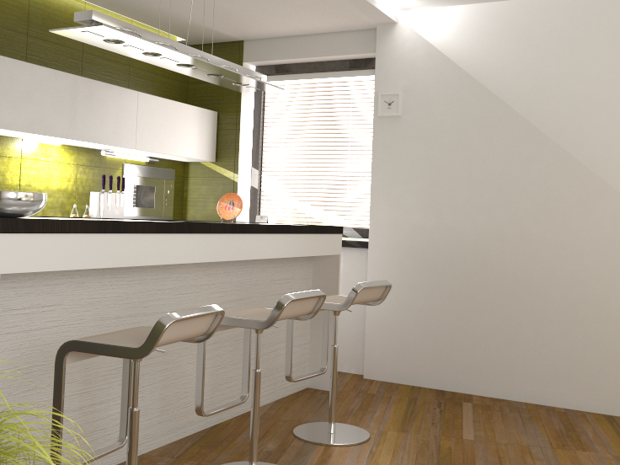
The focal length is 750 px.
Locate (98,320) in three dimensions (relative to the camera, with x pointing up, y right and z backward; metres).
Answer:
(-0.39, -0.95, -3.32)

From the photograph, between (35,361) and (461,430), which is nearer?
(35,361)

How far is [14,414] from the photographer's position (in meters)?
1.24

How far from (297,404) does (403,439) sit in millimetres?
864

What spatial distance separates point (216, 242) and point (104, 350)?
1397 millimetres

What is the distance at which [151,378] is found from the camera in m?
3.69

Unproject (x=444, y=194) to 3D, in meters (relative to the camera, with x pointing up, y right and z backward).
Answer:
(0.28, 0.96, -5.39)

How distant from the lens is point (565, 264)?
503 centimetres

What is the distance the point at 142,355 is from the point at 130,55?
198 cm

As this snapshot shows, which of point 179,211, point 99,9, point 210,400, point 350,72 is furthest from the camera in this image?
point 179,211

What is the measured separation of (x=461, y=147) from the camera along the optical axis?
17.5 ft

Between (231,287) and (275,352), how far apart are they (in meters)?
0.72

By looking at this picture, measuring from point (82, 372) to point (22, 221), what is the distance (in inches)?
35.3

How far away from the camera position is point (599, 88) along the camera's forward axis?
4.93 metres

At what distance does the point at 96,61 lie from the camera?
548cm

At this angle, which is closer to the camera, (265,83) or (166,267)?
(166,267)

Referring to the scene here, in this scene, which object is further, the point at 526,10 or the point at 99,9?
the point at 99,9

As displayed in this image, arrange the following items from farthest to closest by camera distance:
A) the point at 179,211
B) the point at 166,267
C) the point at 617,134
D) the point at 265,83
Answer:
the point at 179,211
the point at 617,134
the point at 265,83
the point at 166,267

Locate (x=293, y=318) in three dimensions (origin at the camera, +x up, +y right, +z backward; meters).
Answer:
(-0.40, -0.08, -3.52)

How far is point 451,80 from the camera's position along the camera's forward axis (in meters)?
5.36

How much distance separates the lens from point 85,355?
2.63 meters

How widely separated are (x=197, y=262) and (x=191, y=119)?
2.66m

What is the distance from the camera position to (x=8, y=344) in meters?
2.88
